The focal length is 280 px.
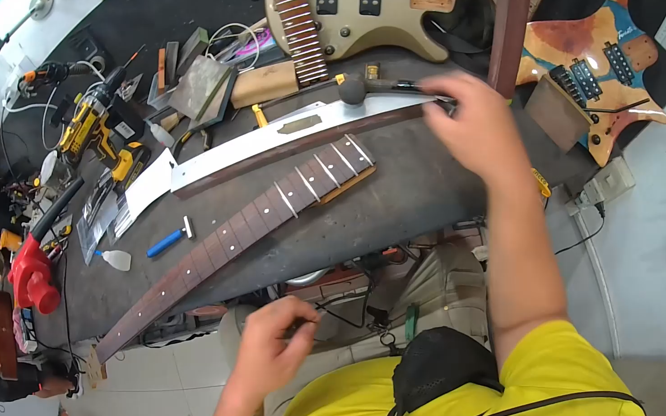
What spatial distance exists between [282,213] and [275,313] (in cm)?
14.0

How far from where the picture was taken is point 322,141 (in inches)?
16.91

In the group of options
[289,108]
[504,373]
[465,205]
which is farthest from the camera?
[289,108]

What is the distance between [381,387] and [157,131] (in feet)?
1.962

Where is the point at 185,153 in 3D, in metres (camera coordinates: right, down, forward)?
(-0.287, -0.109, 0.478)

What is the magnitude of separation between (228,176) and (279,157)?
9.3cm

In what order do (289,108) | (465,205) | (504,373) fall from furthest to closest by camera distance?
(289,108) → (465,205) → (504,373)

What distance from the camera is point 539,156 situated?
389 millimetres

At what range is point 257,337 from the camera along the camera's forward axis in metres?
0.274

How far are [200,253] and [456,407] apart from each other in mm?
386

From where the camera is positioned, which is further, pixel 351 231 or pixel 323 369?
pixel 323 369

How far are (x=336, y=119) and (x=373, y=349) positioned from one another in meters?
0.420

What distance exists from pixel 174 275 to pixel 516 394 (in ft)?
1.535

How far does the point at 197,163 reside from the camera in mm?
436

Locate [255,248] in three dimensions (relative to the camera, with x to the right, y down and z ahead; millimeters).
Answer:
(-114, 58, 393)

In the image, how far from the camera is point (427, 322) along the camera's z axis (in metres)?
0.495

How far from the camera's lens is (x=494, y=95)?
23.7 centimetres

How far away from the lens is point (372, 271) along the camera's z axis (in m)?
0.685

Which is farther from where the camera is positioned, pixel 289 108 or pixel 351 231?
pixel 289 108

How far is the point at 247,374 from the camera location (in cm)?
26.4

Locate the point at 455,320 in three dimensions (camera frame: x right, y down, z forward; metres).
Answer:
(0.234, 0.216, 0.465)

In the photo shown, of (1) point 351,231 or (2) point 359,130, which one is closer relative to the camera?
(1) point 351,231

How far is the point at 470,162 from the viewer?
255mm
